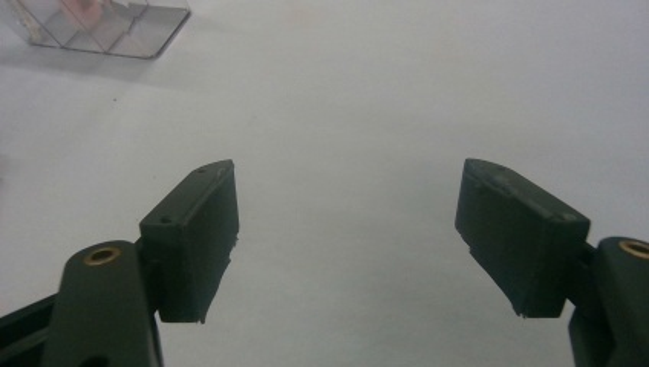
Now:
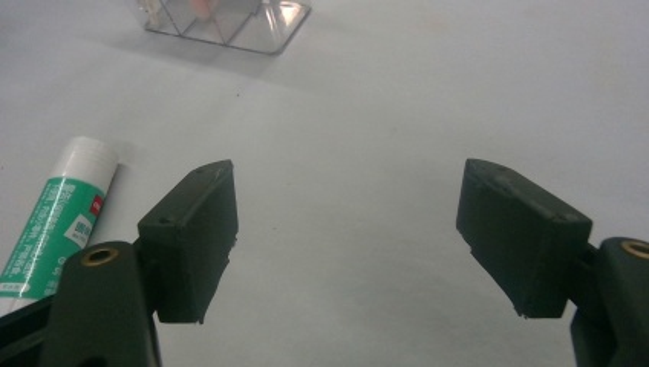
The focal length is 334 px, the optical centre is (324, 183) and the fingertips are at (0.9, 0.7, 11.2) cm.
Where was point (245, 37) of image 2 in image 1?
[125, 44]
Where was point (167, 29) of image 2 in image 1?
[50, 42]
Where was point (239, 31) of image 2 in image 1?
[120, 39]
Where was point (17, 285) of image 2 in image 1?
out of view
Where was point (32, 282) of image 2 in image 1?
out of view
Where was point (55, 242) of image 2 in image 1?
out of view
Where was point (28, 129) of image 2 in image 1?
out of view
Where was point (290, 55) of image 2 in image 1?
[167, 58]
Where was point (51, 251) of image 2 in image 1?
out of view
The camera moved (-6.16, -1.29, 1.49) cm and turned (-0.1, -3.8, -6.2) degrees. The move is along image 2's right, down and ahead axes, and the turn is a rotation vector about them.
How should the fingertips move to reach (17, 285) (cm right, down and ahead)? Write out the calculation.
In image 1: out of view, so can't triangulate
Estimated depth ≈ 13.7 cm
Right of the camera = (x - centre x) · depth / focal length = (17 - 324) · 13.7 / 334 = -12.6 cm
Down from the camera = (y - centre y) · depth / focal length = (285 - 183) · 13.7 / 334 = 4.2 cm
From the fingertips = (right, down, depth) - fingertips = (-12.6, 4.2, 13.7) - (0.9, 0.7, 11.2) = (-13.5, 3.5, 2.5) cm
Would closing now pinch that exact spot? no
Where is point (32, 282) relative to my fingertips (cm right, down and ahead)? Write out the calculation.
In image 1: out of view, so can't triangulate
Estimated depth ≈ 13.9 cm
Right of the camera = (x - centre x) · depth / focal length = (32 - 324) · 13.9 / 334 = -12.2 cm
Down from the camera = (y - centre y) · depth / focal length = (282 - 183) · 13.9 / 334 = 4.1 cm
From the fingertips = (right, down, depth) - fingertips = (-12.2, 4.1, 13.9) - (0.9, 0.7, 11.2) = (-13.1, 3.4, 2.7) cm
Would closing now pinch that exact spot? no
